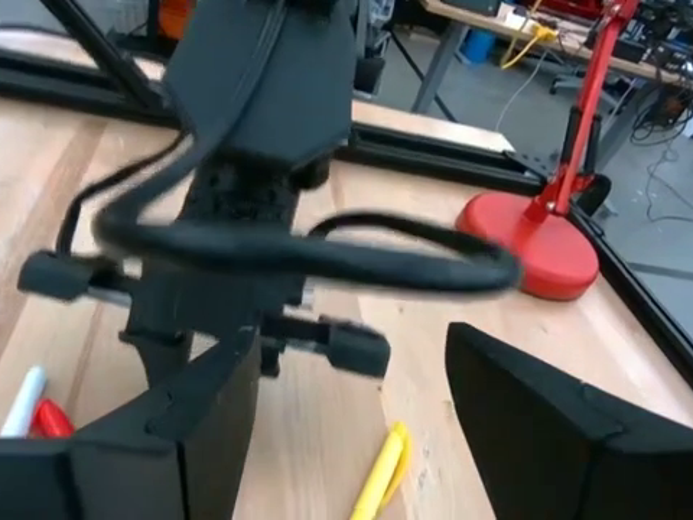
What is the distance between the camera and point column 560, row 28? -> The distance between the lens and point column 560, row 28 is 2.159 m.
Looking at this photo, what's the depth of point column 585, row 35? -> From the viewpoint of this photo, point column 585, row 35 is 2.214 m away.
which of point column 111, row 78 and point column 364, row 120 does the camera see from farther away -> Between point column 111, row 78 and point column 364, row 120, the one lying at greater depth is point column 364, row 120.
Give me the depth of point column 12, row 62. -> The scene depth at point column 12, row 62 is 0.444 m.
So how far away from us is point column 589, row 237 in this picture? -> Relative to the camera, point column 589, row 237 sits at a depth of 0.555 m.
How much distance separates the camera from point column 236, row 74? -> From the viewpoint of this photo, point column 236, row 74 is 0.162 m away.
